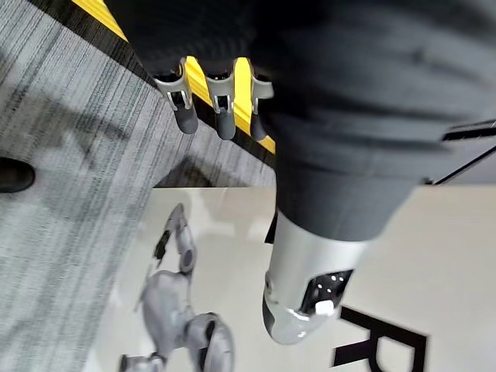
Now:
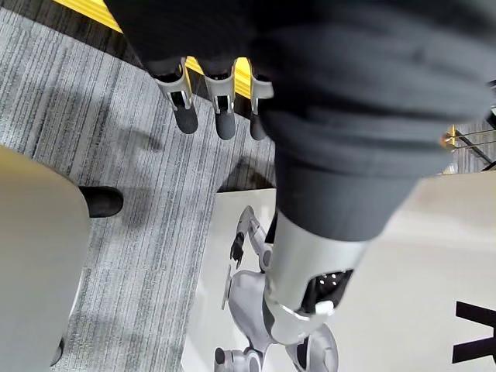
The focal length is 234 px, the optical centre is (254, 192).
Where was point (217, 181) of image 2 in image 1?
[155, 176]
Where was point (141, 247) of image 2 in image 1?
[50, 236]
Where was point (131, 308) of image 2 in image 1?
[27, 305]
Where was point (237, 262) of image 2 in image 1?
[158, 261]
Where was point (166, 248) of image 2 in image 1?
[81, 241]
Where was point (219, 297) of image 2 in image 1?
[133, 298]
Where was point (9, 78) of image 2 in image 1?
out of view
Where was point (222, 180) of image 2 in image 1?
[161, 176]
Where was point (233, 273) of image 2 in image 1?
[152, 274]
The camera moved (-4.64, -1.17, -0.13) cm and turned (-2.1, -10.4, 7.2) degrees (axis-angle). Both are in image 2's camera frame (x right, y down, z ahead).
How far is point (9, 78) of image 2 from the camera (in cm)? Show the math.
Match in image 1: out of view, so can't triangulate
Estimated depth ≈ 46.3 cm
